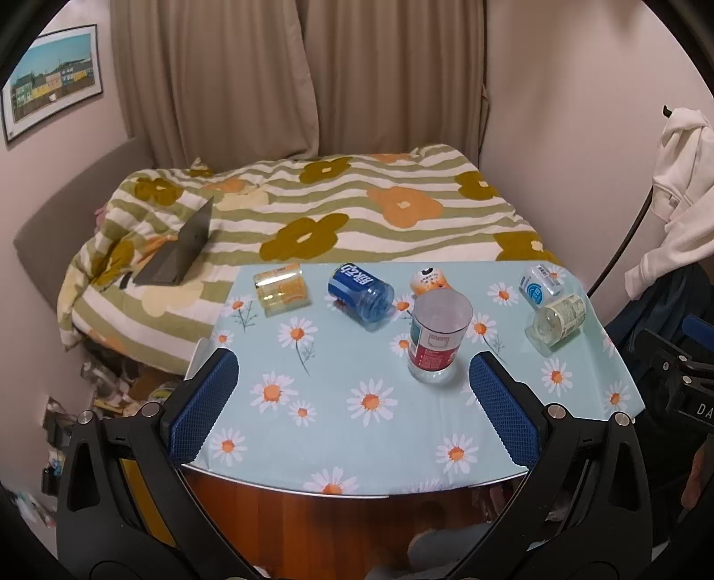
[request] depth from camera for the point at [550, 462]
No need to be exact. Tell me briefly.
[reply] From the lens, the point at [550, 462] is about 4 cm away.
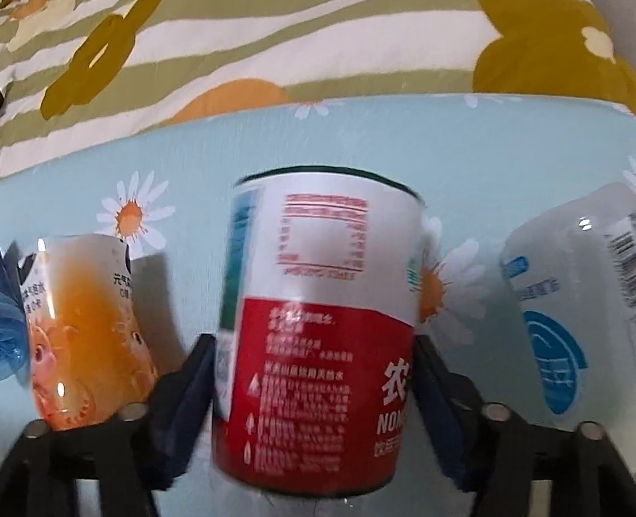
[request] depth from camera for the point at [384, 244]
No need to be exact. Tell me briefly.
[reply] From the lens, the point at [384, 244] is about 9 cm away.
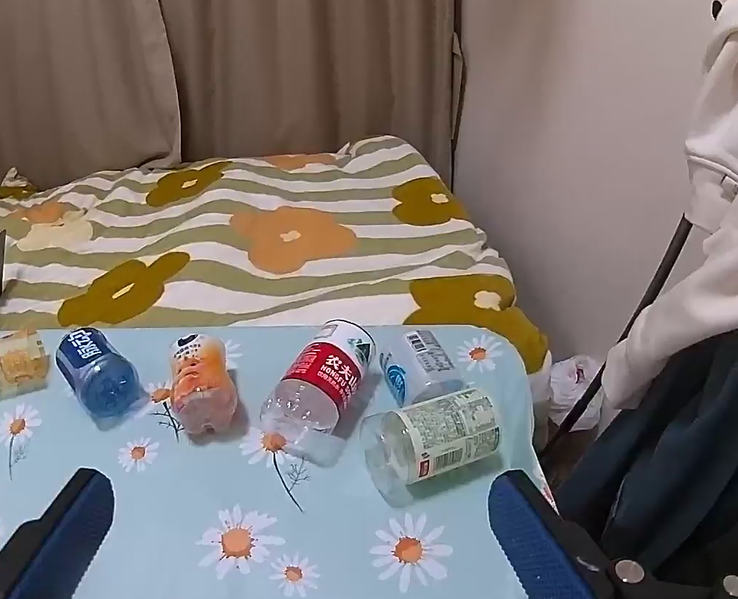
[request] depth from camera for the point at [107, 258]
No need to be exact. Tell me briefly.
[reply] From the lens, the point at [107, 258] is about 96 cm away.
